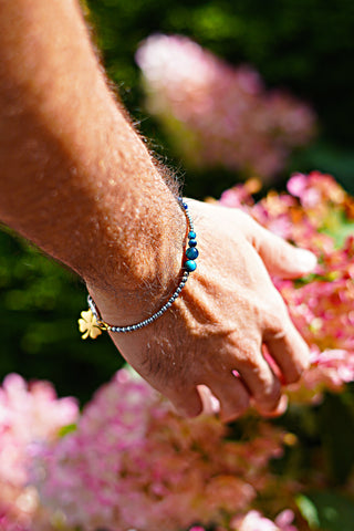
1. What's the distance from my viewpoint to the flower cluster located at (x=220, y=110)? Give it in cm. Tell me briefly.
About 84.4 cm.
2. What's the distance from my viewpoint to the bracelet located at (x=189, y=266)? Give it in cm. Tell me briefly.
About 37.1 cm.
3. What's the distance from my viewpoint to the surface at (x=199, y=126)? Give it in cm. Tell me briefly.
About 85.6 cm.
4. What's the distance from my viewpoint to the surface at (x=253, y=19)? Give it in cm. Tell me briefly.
About 100.1 cm.
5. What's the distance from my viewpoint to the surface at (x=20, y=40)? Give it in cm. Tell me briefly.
About 30.1 cm.
